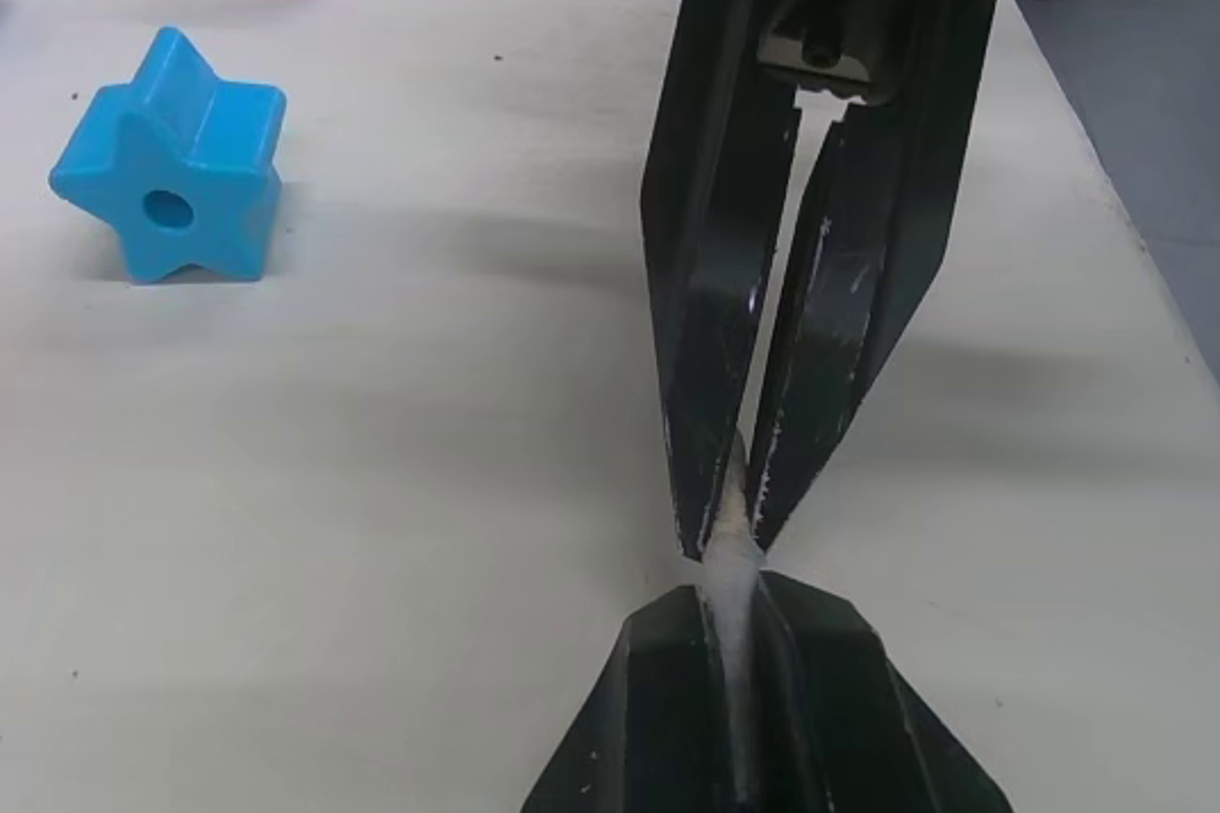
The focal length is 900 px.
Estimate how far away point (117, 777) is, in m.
0.103
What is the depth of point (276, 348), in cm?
14.9
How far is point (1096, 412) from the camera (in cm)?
15.1
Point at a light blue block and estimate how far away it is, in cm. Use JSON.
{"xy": [169, 164], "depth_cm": 14.0}
